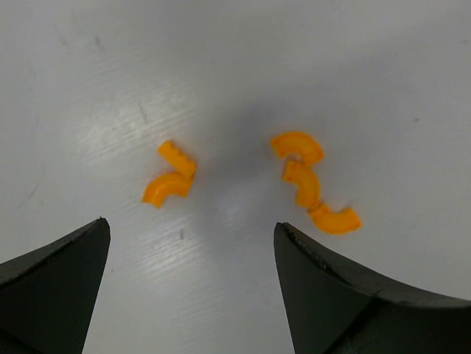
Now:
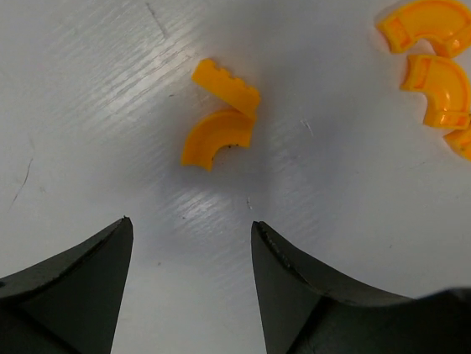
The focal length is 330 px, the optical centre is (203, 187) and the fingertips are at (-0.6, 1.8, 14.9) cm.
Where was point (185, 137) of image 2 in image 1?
[147, 185]
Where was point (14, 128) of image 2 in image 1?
[34, 158]
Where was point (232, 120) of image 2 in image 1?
[177, 179]
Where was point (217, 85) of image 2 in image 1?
[171, 157]
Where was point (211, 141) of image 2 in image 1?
[163, 190]
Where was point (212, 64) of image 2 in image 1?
[170, 144]
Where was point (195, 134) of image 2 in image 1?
[153, 184]
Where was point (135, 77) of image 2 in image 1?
[122, 143]
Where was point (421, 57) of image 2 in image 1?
[290, 163]
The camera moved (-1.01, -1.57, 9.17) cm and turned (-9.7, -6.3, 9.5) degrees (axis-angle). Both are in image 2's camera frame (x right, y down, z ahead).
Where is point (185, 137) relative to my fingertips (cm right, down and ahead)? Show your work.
In image 1: (147, 185)
Lens distortion: small
Corrected for the turn = (147, 185) rotated by (9.7, 6.3, -9.5) degrees = (179, 135)
Disparity in x = 179 - 185 = -6 px, too small to triangulate
Depth ≈ 16.9 cm
Right of the camera = (x - centre x) × depth / focal length = (185 - 203) × 16.9 / 330 = -0.9 cm
Down from the camera = (y - centre y) × depth / focal length = (137 - 187) × 16.9 / 330 = -2.6 cm
Offset = (right, down, depth) - fingertips = (-0.9, -2.6, 16.9) - (-0.6, 1.8, 14.9) = (-0.3, -4.4, 2.0) cm
Would closing now pinch that exact spot? no
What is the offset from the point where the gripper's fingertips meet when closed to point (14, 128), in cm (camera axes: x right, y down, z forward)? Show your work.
In image 1: (34, 158)
Lens distortion: small
Corrected for the turn = (34, 158) rotated by (9.7, 6.3, -9.5) degrees = (67, 128)
Disparity in x = 67 - 14 = 53 px
Pixels from centre = 67 - 203 = -136 px
Depth = (focal length × move right - pixels from centre × move ahead) / disparity = (330 × (-1.01) - (-136) × 9.17) / 53 = (-333.3 - (-1247.12)) / 53 = 913.82 / 53 = 17.2 cm
Right of the camera = (x - centre x) × depth / focal length = (14 - 203) × 17.2 / 330 = -9.9 cm
Down from the camera = (y - centre y) × depth / focal length = (128 - 187) × 17.2 / 330 = -3.1 cm
Offset = (right, down, depth) - fingertips = (-9.9, -3.1, 17.2) - (-0.6, 1.8, 14.9) = (-9.3, -4.9, 2.3) cm
Would closing now pinch that exact spot? no
